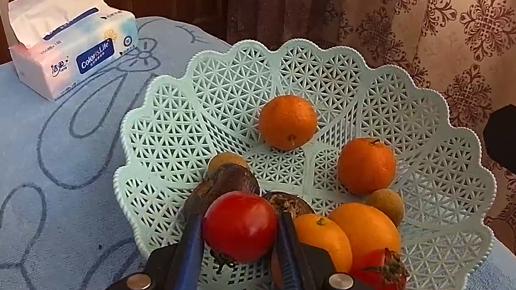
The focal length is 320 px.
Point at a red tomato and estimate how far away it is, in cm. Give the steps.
Pixel: (239, 225)
Edge pixels: (207, 211), (273, 242)
Apparent size = sqrt((273 - 207)**2 + (242 - 211)**2) = 73 px
Real size ~ 2.7 cm
Depth = focal length * real size / apparent size = 320 * 2.7 / 73 = 11.8 cm
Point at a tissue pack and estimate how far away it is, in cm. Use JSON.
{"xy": [73, 54], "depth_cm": 27.2}
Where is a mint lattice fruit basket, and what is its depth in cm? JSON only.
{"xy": [438, 172], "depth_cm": 18.1}
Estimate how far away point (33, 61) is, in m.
0.250
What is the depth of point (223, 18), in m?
1.149
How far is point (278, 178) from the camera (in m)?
0.209
